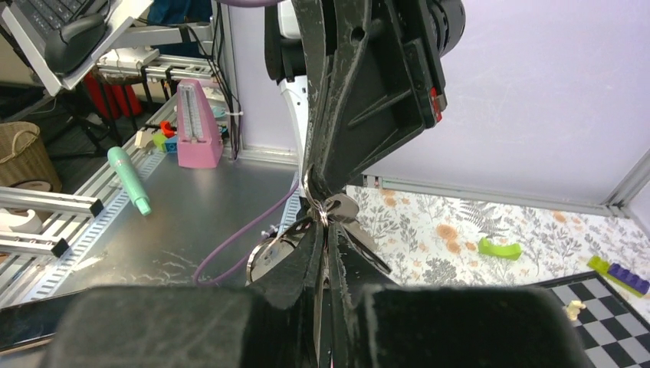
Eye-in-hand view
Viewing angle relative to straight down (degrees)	49
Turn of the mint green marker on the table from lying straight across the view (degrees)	53
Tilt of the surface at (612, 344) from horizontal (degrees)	1
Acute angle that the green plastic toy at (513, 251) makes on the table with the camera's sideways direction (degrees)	15
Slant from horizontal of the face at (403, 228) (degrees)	0
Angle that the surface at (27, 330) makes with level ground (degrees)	2
